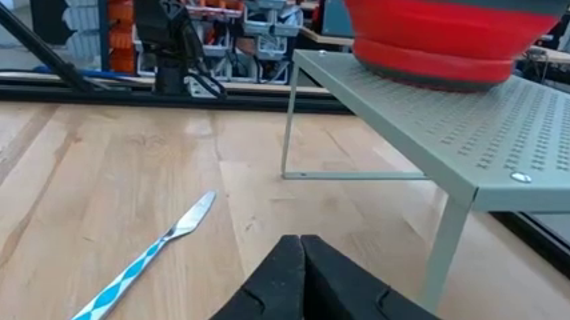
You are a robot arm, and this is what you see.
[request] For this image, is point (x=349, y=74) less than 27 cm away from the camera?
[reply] no
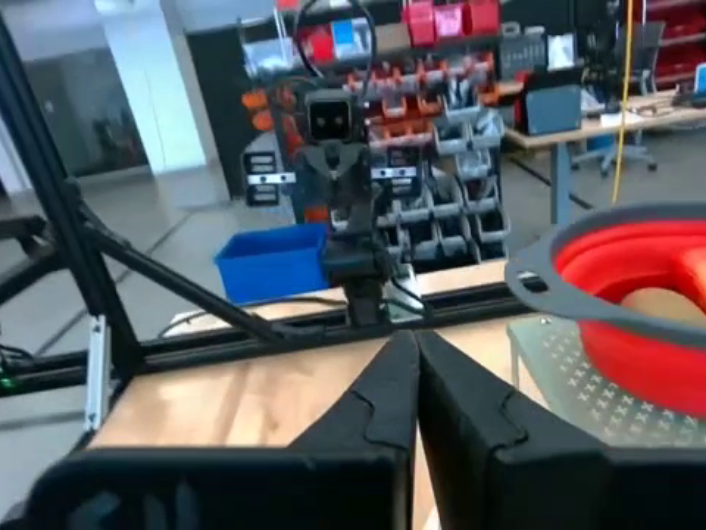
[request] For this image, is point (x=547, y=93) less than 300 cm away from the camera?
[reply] yes
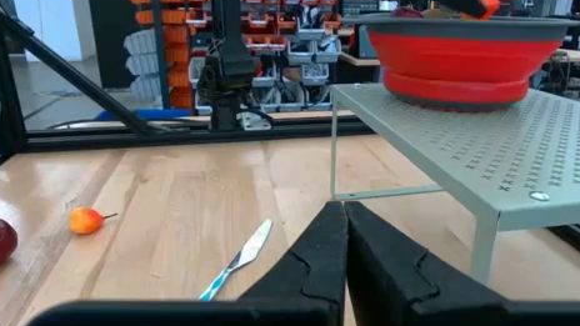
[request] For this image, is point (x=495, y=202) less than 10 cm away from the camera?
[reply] no
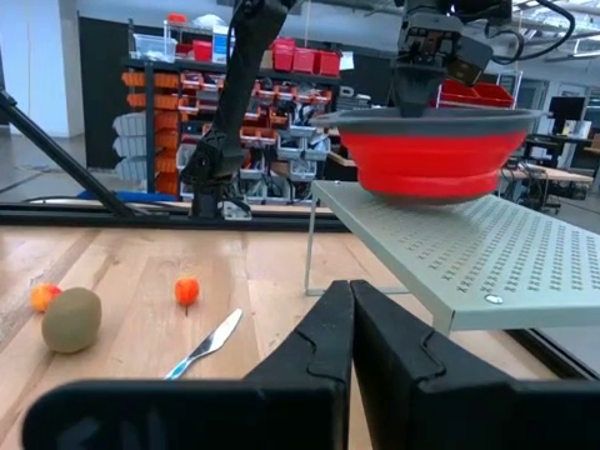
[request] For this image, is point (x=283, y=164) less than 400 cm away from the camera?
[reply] yes
